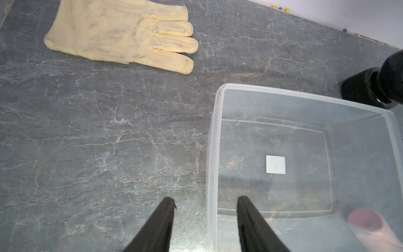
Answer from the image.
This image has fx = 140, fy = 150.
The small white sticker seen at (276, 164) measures 4 cm across.
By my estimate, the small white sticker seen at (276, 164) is 27 cm from the camera.
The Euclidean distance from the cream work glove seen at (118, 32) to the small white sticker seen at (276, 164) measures 37 cm.
